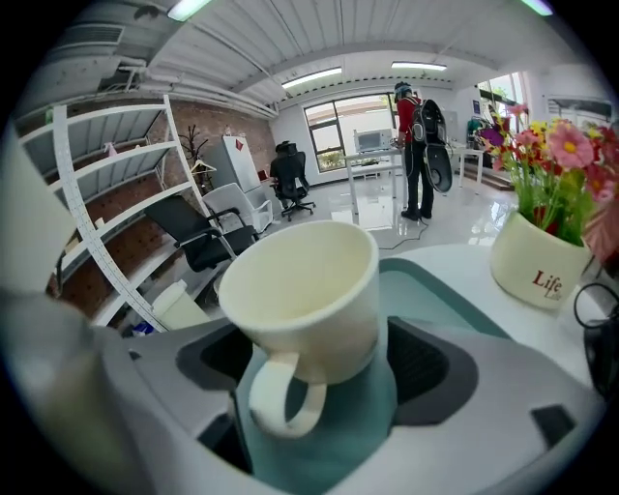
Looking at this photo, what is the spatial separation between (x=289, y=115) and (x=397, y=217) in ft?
14.011

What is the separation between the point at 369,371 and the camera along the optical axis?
8.8 cm

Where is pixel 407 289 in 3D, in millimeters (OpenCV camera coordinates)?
(101, 47, 138)

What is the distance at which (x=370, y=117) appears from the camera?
3354 mm

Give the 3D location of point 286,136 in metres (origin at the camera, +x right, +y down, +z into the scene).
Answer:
(-0.808, -3.298, 3.769)

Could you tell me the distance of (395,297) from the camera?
0.136m

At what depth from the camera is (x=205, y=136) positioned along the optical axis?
173.9 centimetres

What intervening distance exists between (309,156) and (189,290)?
176.90 inches

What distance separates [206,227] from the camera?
1.139 metres

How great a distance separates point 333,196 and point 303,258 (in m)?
3.166

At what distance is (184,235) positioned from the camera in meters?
0.854

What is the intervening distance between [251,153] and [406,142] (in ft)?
10.315

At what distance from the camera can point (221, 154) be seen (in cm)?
159.3

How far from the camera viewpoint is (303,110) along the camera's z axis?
10.918ft

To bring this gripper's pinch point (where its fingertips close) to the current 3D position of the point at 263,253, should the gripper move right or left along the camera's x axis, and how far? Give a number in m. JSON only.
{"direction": "left", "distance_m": 0.025}

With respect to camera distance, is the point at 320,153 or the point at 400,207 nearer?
the point at 400,207

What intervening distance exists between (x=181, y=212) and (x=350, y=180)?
1.839 meters

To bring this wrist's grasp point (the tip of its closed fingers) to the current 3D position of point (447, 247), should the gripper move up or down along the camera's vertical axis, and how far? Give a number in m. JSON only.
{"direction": "up", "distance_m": 0.050}

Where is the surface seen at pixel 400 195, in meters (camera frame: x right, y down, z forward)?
(1.464, -0.845, 2.172)

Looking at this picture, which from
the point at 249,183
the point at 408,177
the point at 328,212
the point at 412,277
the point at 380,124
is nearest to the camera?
the point at 412,277

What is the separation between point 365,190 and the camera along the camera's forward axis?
2.836m

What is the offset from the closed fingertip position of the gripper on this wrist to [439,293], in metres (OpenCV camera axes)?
(0.134, -0.005, 0.010)

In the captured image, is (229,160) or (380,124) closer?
(229,160)

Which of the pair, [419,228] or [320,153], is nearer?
[419,228]

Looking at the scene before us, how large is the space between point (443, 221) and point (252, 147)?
388.6 centimetres

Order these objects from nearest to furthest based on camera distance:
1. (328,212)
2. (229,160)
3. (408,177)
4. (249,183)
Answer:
(408,177) → (229,160) → (249,183) → (328,212)

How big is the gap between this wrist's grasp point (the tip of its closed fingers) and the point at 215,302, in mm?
1453
